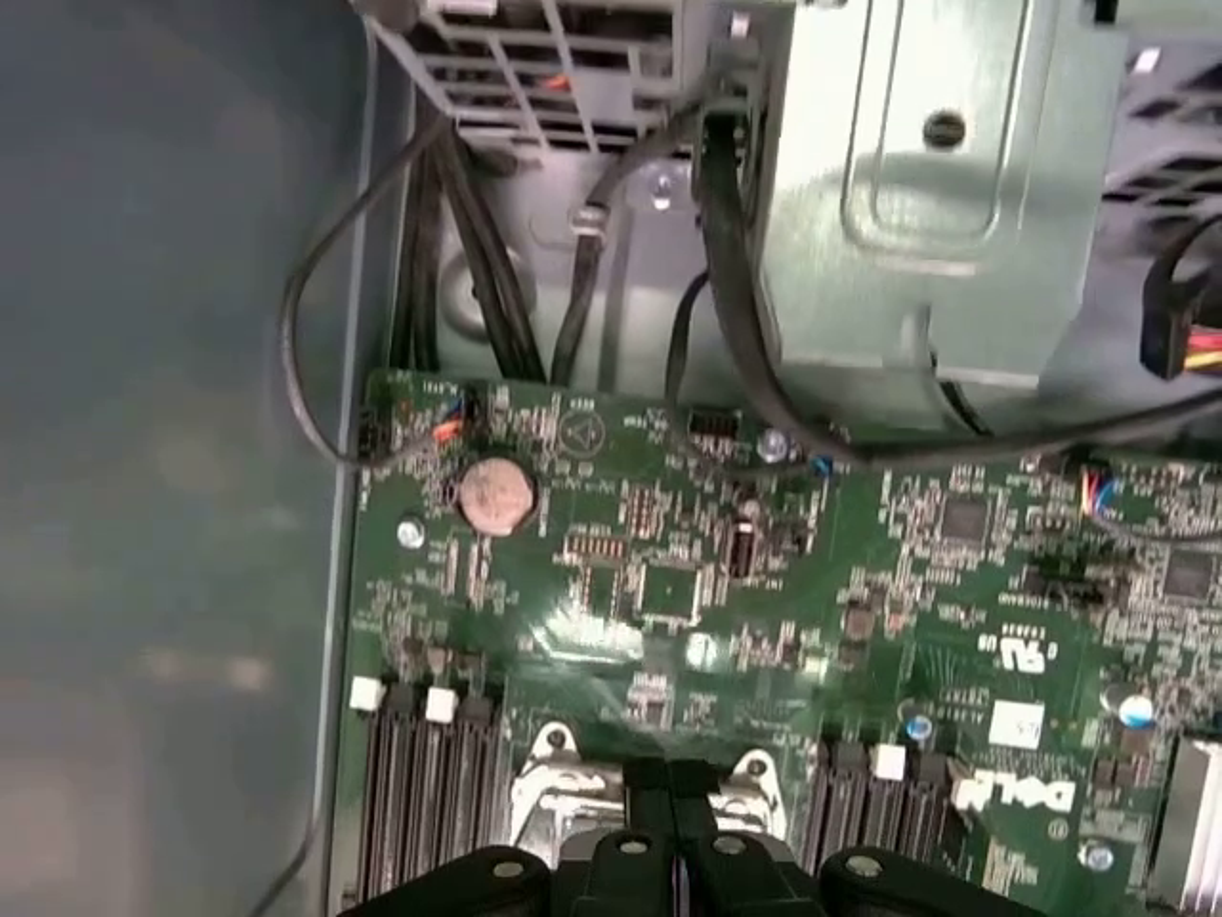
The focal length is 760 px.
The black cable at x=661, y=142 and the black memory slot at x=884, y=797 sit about 0.18m from each other.
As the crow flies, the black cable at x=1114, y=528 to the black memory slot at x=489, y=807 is 0.18m.
